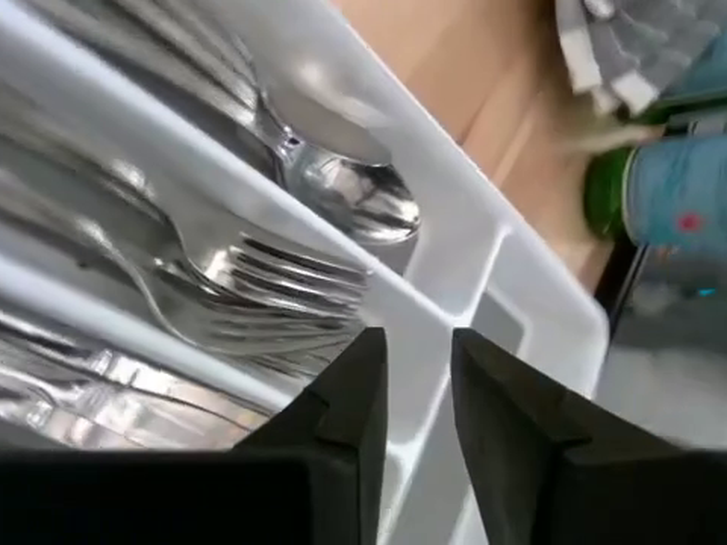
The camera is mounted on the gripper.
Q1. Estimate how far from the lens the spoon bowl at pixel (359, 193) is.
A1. Its depth is about 19.2 centimetres.

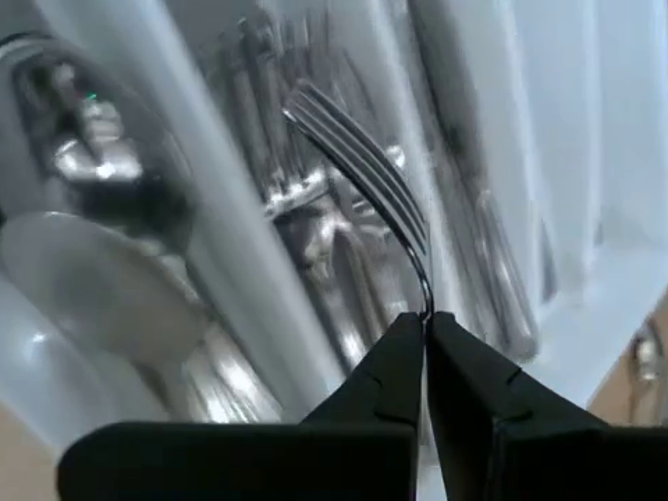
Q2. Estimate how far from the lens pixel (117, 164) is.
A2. Its depth is about 9.7 centimetres.

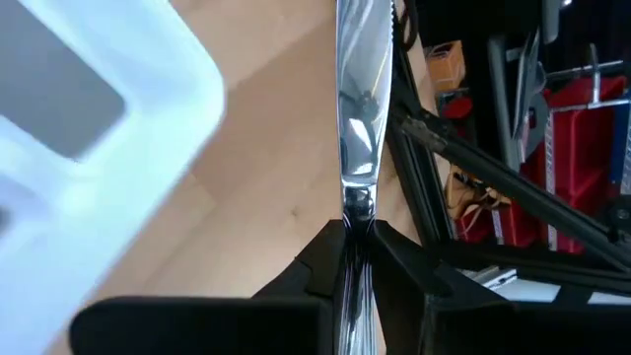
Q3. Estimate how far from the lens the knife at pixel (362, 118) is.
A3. Its depth is about 10.9 centimetres.

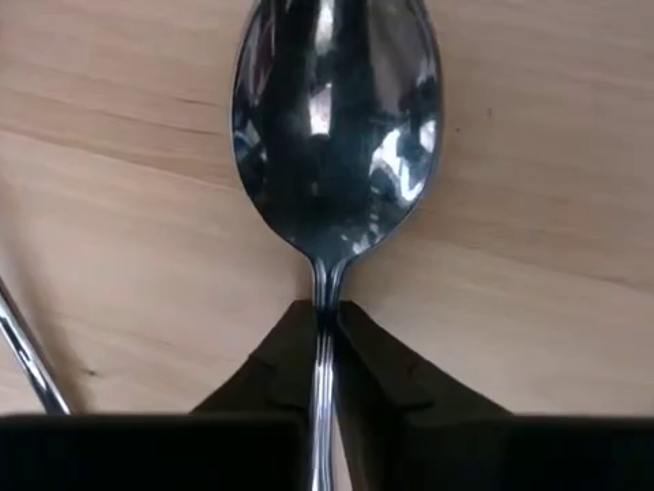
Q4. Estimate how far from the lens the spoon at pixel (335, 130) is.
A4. Its depth is about 8.5 centimetres.

